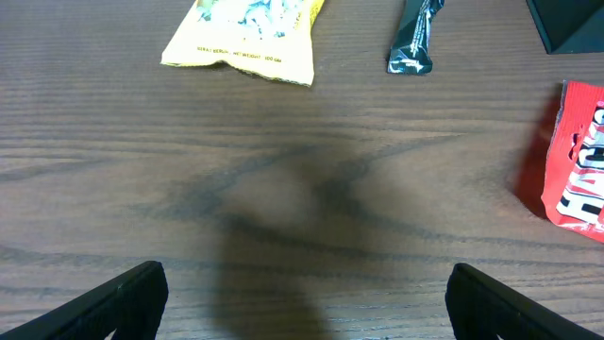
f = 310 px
For the fingertips to be even with the red packet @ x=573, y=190, the arm must advance 91 millimetres.
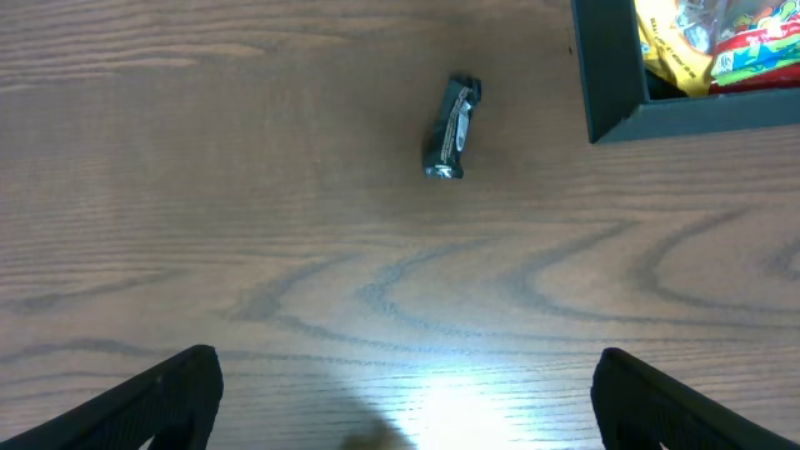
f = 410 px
For the fingertips to be even with the small dark sweet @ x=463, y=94, the arm must advance 249 millimetres.
